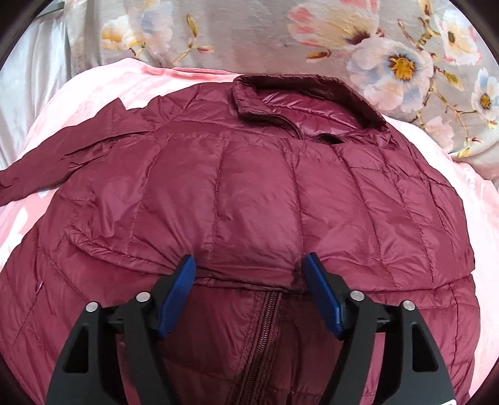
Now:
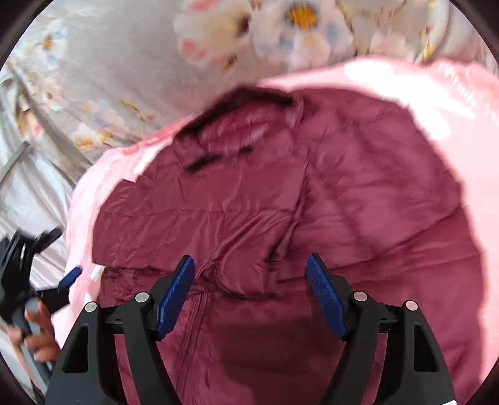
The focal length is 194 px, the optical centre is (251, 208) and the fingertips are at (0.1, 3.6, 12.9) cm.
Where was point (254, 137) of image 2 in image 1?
[334, 132]
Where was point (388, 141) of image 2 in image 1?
[447, 205]
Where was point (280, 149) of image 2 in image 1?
[371, 160]
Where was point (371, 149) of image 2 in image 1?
[438, 204]
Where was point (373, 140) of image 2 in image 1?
[438, 198]
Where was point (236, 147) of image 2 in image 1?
[311, 130]
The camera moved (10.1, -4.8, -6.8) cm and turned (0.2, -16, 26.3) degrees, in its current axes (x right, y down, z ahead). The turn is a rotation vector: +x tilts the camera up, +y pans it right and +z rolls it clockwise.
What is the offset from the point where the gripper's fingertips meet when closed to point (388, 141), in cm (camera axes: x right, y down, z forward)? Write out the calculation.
In image 1: (447, 205)
Lens distortion: too large to triangulate
Depth by eye ≈ 14.3 cm
Right of the camera ≈ 13.1 cm
Down from the camera ≈ -6.5 cm
Offset = (right, down, depth) - fingertips = (13.1, -6.5, 14.3) - (0.1, 3.6, 12.9) = (13.0, -10.1, 1.4) cm
Would the fingertips close on that exact spot? no
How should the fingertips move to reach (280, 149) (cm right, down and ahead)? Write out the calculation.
In image 1: (371, 160)
Lens distortion: too large to triangulate
Depth by eye ≈ 20.2 cm
Right of the camera ≈ 3.1 cm
Down from the camera ≈ -6.4 cm
Offset = (right, down, depth) - fingertips = (3.1, -6.4, 20.2) - (0.1, 3.6, 12.9) = (3.0, -10.0, 7.3) cm
Would the fingertips close on that exact spot? no
